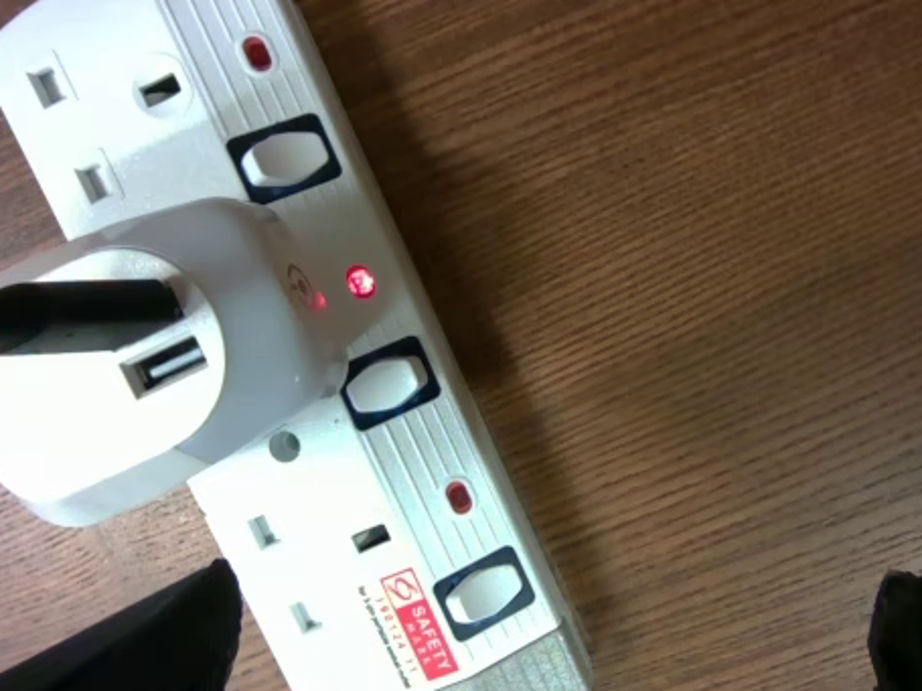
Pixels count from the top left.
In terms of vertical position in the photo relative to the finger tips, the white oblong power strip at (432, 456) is further up.
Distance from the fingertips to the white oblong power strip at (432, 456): 0.064 meters.
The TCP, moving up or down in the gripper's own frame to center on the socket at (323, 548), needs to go 0.030 meters down.
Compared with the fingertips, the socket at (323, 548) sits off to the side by 0.054 meters left.
